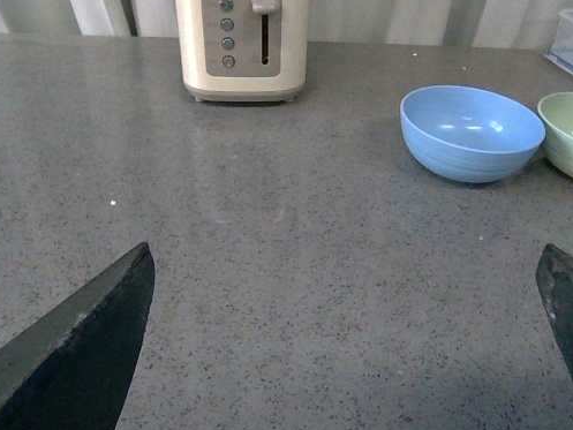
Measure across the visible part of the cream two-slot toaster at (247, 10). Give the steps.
Physical size ≈ 14.2 cm
Edges: (176, 10), (308, 10)
Size in the image = 308 - 176 = 132 px
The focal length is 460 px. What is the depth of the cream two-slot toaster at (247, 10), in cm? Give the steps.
Depth = focal length · physical size / size in the image = 460 · 14.2 / 132 = 49.5 cm
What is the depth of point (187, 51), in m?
0.515
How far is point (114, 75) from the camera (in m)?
0.630
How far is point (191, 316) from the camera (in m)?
0.299
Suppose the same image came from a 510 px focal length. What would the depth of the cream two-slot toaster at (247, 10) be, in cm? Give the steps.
Depth = focal length · physical size / size in the image = 510 · 14.2 / 132 = 54.9 cm
